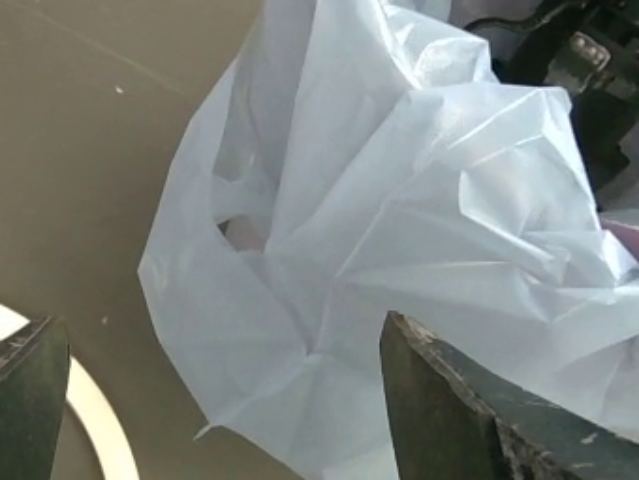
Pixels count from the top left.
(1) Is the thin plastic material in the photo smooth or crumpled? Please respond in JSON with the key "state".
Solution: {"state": "crumpled"}
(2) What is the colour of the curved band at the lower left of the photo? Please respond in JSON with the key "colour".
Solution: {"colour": "white"}
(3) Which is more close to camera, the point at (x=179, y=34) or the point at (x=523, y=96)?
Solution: Weighing the point at (x=179, y=34) against the point at (x=523, y=96) for camera distance, the nearer is the point at (x=523, y=96).
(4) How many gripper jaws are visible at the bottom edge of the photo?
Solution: Two jaws
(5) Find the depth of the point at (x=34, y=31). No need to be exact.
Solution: The distance between the camera and the point at (x=34, y=31) comes out to 0.47 metres.
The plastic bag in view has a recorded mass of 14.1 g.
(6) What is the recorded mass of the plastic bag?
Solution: 14.1 g
